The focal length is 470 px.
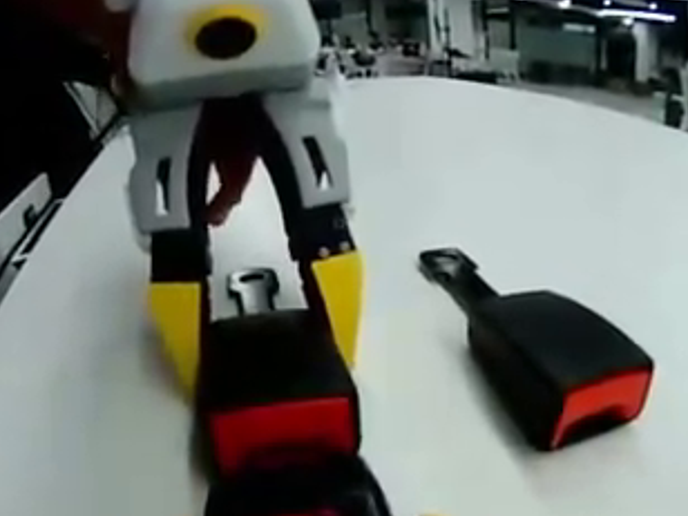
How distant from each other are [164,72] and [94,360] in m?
0.136

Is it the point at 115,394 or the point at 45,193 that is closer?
the point at 115,394

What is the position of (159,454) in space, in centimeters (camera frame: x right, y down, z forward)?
(-6.5, 6.9, 14.7)

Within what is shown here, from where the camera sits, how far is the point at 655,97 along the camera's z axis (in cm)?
469.1

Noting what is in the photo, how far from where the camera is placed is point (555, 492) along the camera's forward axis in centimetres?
12.7

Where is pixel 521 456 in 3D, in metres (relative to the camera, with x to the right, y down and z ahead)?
(0.062, 0.065, 0.143)

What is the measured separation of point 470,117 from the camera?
0.761 meters

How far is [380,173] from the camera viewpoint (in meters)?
0.455

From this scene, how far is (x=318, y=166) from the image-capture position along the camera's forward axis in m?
0.200

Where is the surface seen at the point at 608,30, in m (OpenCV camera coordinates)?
(3.485, -3.057, 4.944)

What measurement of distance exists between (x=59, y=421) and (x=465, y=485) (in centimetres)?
16.0

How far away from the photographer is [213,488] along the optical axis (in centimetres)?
11.4

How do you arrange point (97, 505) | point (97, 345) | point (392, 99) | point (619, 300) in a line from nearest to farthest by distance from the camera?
1. point (97, 505)
2. point (97, 345)
3. point (619, 300)
4. point (392, 99)

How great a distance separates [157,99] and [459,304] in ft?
0.553

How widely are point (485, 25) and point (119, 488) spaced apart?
20.810ft

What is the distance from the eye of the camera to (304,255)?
189 mm

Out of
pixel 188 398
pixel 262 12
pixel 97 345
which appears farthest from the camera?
pixel 97 345

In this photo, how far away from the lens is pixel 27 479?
0.431ft

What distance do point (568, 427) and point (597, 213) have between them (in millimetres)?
273

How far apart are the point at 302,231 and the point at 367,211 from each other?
17.2cm

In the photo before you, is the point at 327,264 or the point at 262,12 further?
the point at 327,264

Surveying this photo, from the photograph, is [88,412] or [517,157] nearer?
[88,412]

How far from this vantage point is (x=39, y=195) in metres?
0.771
